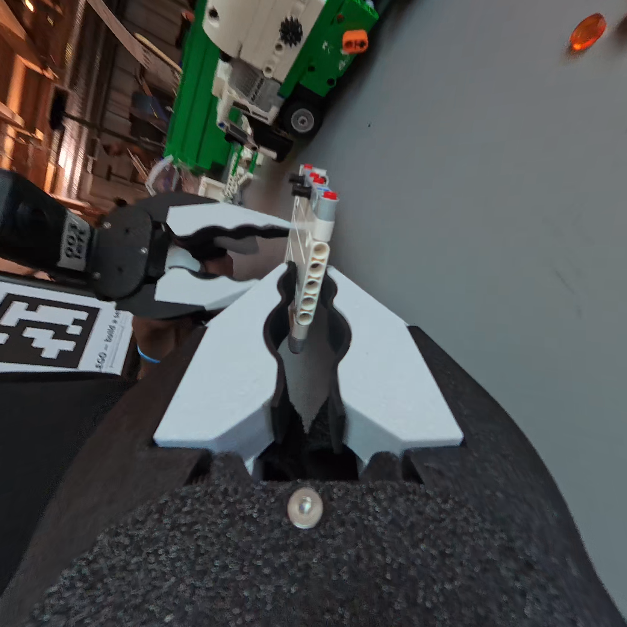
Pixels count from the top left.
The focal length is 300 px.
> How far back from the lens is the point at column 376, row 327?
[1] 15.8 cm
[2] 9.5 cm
[2] 9.5 cm
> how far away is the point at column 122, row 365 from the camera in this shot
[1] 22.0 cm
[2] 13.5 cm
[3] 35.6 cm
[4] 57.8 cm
[4] 57.8 cm
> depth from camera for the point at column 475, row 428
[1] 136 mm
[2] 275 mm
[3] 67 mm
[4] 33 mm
[3] 67 mm
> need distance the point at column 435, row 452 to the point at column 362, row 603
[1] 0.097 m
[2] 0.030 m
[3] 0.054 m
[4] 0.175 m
[2] 0.030 m
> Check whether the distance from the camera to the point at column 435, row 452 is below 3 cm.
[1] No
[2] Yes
[1] No
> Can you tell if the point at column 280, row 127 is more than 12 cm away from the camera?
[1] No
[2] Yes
[2] Yes
